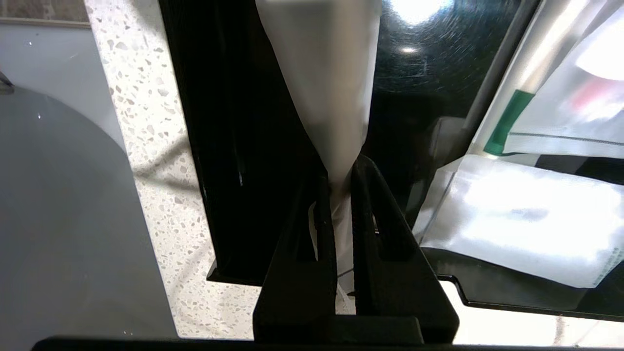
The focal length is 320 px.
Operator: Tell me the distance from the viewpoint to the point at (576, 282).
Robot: roughly 5.7in
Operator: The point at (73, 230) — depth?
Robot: roughly 38.5in
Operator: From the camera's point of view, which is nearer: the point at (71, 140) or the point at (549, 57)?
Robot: the point at (549, 57)
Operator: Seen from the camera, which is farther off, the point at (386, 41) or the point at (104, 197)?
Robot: the point at (104, 197)
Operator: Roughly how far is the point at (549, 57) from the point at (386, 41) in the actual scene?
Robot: roughly 2.3in
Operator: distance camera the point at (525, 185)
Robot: roughly 5.3in
